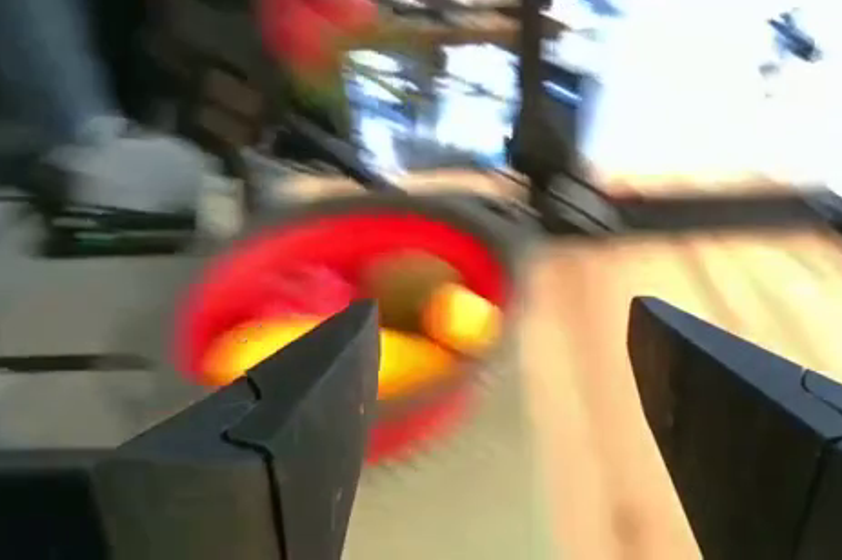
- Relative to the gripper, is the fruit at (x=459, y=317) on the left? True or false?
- True
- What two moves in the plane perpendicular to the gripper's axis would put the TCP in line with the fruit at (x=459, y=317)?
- Left 1.2 centimeters, then down 8.2 centimeters
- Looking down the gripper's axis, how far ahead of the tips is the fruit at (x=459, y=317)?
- Approximately 15.2 centimeters
